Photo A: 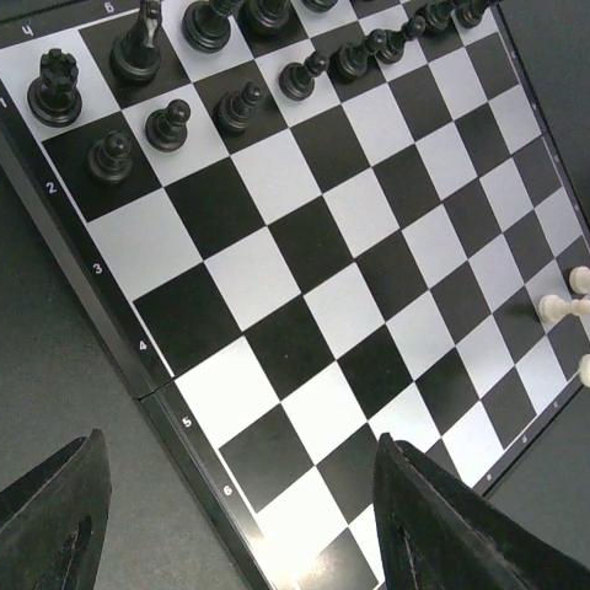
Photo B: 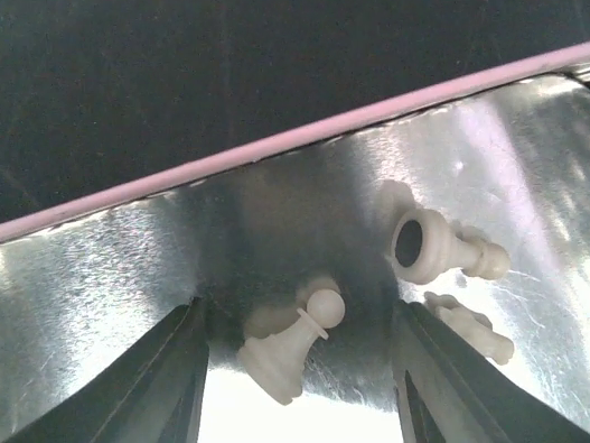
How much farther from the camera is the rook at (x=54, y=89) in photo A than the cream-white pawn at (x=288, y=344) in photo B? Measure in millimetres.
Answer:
51
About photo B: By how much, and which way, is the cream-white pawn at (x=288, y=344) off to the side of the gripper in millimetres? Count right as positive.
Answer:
-2
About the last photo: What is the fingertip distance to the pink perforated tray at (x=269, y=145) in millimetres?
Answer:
41
